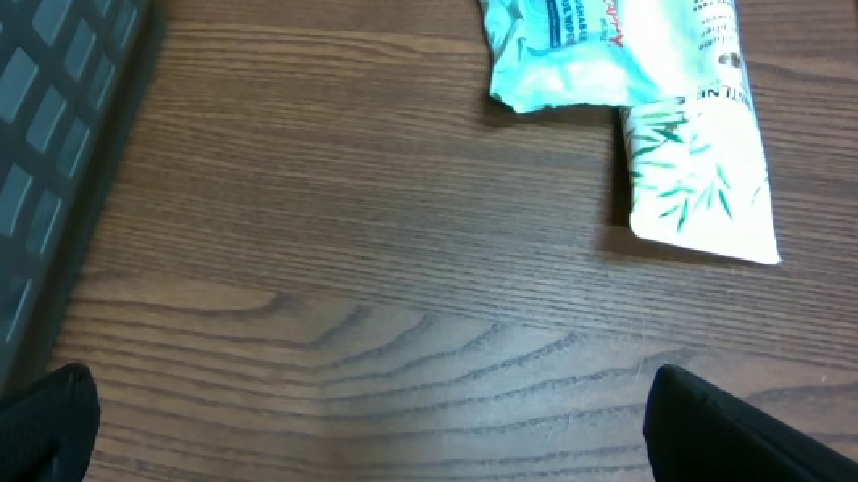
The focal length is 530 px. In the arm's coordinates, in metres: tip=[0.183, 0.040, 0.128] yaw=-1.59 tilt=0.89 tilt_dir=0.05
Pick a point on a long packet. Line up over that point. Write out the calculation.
Long packet: pixel (700, 181)
Where the gripper would land: (386, 425)
Error right in the image ~ 0.137 m
Error up in the image ~ 0.098 m
Image right, in the arm's axes = (cos(yaw), sin(yaw)) = (cos(-1.59), sin(-1.59)) = (-0.019, -1.000)
Image up, in the arm's axes = (-sin(yaw), cos(yaw)) = (1.000, -0.019)
Move = error right * image right + error up * image up = 0.137 * (-0.019, -1.000) + 0.098 * (1.000, -0.019) = (0.095, -0.139) m
Target = tip + move = (0.183, 0.040) + (0.095, -0.139) = (0.278, -0.099) m
Distance to move = sqrt(0.095**2 + (-0.139)**2) = 0.168 m
Lined up already (within 0.02 m)? 0.168 >= 0.02, so no
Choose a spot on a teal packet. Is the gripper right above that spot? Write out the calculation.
Teal packet: pixel (563, 62)
Where the gripper would land: (386, 425)
Error right in the image ~ 0.088 m
Error up in the image ~ 0.162 m
Image right, in the arm's axes = (cos(yaw), sin(yaw)) = (cos(-1.59), sin(-1.59)) = (-0.019, -1.000)
Image up, in the arm's axes = (-sin(yaw), cos(yaw)) = (1.000, -0.019)
Move = error right * image right + error up * image up = 0.088 * (-0.019, -1.000) + 0.162 * (1.000, -0.019) = (0.160, -0.091) m
Target = tip + move = (0.183, 0.040) + (0.160, -0.091) = (0.343, -0.051) m
Distance to move = sqrt(0.160**2 + (-0.091)**2) = 0.184 m
Lined up (within 0.02 m)? 0.184 >= 0.02, so no
